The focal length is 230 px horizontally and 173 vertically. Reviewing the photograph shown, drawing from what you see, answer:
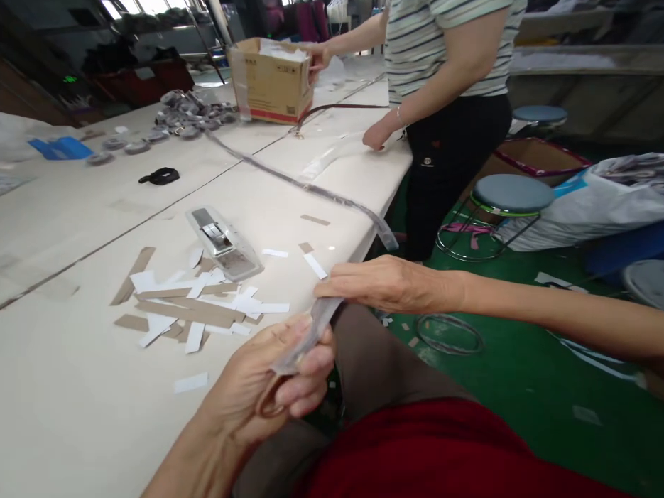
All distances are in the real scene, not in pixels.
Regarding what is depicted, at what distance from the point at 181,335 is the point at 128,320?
117mm

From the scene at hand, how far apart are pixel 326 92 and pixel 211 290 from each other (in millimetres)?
1502

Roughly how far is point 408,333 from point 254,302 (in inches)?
34.97

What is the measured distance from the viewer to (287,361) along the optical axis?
16.1 centimetres

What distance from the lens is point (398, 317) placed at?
3.616 ft

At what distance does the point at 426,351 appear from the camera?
1.012 metres

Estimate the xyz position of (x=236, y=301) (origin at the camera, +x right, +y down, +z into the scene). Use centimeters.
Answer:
(-17.5, 12.7, 41.9)

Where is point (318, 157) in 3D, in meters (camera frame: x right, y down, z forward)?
(-0.045, -0.395, 0.733)

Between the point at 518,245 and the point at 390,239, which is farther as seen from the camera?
the point at 518,245

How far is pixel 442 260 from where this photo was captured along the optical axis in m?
1.259

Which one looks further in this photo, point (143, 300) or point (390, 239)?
point (390, 239)

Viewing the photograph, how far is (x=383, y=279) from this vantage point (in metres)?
0.191

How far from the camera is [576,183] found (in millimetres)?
992

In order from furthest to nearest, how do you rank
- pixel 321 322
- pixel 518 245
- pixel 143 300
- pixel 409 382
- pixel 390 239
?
1. pixel 518 245
2. pixel 390 239
3. pixel 143 300
4. pixel 409 382
5. pixel 321 322

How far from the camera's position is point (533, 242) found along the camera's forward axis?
4.019 feet

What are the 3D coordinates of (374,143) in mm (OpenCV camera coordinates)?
(126, -418, 672)

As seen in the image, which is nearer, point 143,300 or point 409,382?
point 409,382

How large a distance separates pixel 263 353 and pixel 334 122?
116.6 centimetres

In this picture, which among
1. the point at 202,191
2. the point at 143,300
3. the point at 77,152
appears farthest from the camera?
the point at 77,152

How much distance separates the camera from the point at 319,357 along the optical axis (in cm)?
16.5

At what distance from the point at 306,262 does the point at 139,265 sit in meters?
0.378

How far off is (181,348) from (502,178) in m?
1.375

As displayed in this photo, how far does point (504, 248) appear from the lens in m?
1.313
